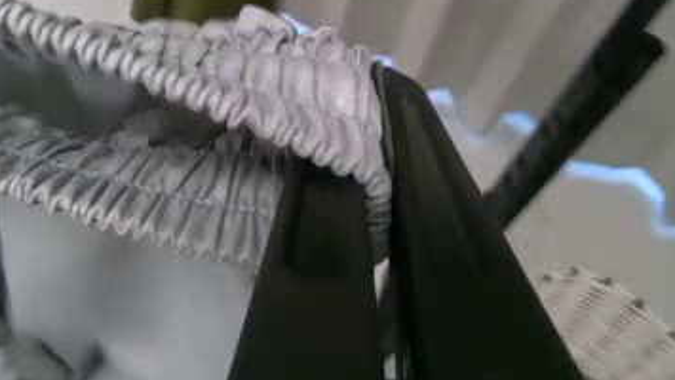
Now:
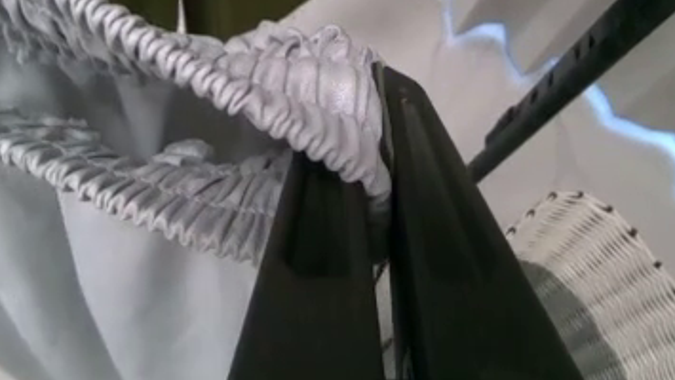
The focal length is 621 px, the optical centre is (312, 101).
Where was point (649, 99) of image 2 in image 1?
[607, 138]
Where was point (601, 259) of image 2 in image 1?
[611, 335]
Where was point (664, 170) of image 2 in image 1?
[637, 206]
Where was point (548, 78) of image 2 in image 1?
[518, 160]
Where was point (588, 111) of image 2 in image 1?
hidden
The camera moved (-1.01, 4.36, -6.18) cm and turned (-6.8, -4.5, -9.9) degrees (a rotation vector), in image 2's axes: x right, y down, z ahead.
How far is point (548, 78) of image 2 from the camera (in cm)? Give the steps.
In image 1: (518, 160)
Lens distortion: small
Corrected for the turn = (518, 160) rotated by (6.8, 4.5, 9.9) degrees = (564, 127)
Shift in y = 127 - 78 = 49 px
Pixels from centre = 127 - 101 = 26 px
Depth = (focal length × move down - pixels from centre × move ahead) / shift = (621 × 4.36 - 26 × (-6.18)) / 49 = (2707.56 - (-160.68)) / 49 = 2868.24 / 49 = 58.5 cm
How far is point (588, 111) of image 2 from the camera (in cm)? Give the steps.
In image 1: hidden, so can't triangulate
Depth ≈ 132.5 cm
